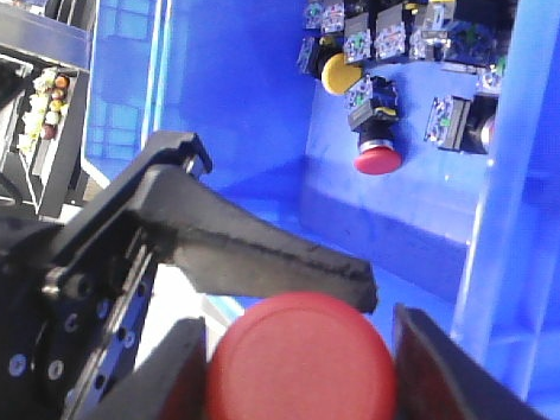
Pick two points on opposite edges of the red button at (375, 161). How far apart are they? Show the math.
Actual span ≈ 3.7 cm
Edges: (355, 165), (401, 156)
Span in pixels = √((401 − 355)² + (165 − 156)²) = 47 px
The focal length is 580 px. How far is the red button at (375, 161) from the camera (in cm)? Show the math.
Distance from the camera = focal length × actual span / span in pixels = 580 × 3.7 / 47 = 45.7 cm
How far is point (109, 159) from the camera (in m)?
0.900
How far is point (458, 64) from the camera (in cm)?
38.8
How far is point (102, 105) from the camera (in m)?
0.892
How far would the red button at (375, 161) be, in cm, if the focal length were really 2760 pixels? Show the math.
Distance from the camera = focal length × actual span / span in pixels = 2760 × 3.7 / 47 = 217.3 cm
